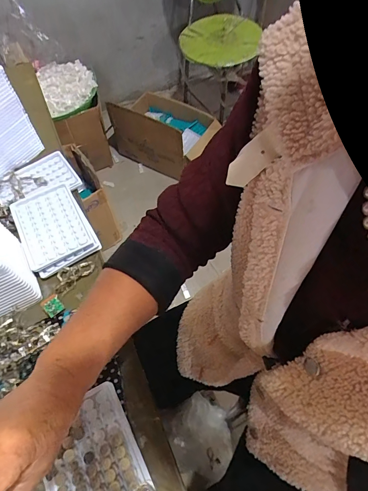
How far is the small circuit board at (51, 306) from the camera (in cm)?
43.5
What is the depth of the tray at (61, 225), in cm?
49.4
